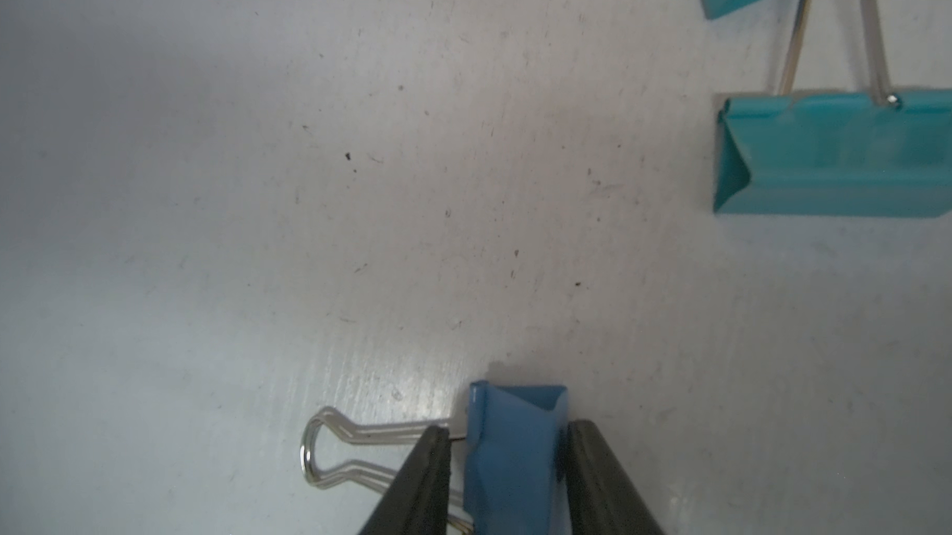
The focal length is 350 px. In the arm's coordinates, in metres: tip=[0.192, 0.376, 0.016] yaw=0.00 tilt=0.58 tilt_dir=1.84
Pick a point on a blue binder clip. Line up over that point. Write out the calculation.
Blue binder clip: at (823, 153)
Going straight down, the gripper lands at: (500, 437)
Gap right in the image ≈ 0.075 m
Gap up in the image ≈ 0.066 m
Image right, in the arm's axes = (cos(yaw), sin(yaw)) = (cos(0.00), sin(0.00)) = (1.000, 0.000)
Image up, in the arm's axes = (-sin(yaw), cos(yaw)) = (0.000, 1.000)
Move = gap right × image right + gap up × image up = 0.075 × (1.000, 0.000) + 0.066 × (0.000, 1.000) = (0.075, 0.066) m
New position = tip + move = (0.192, 0.376) + (0.075, 0.066) = (0.267, 0.442) m
Length of the move = √(0.075² + 0.066²) = 0.100 m
Lined up before moving (within 0.02 m)? 0.100 ≥ 0.02, so no
